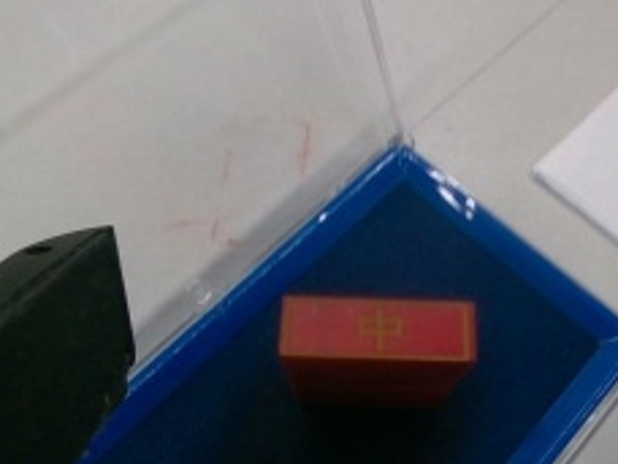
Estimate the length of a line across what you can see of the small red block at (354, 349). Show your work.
Actual size ≈ 3.2 cm
Edges: (279, 347), (474, 354)
Size in the image = √((474 - 279)² + (354 - 347)²) = 195 px
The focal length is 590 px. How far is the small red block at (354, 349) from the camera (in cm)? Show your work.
Distance from the camera = focal length · actual size / size in the image = 590 · 3.2 / 195 = 9.7 cm
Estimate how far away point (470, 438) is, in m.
0.134
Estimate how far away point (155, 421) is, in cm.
13.2
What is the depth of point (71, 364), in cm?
7.5
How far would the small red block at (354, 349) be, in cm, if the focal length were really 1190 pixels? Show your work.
Distance from the camera = focal length · actual size / size in the image = 1190 · 3.2 / 195 = 19.5 cm
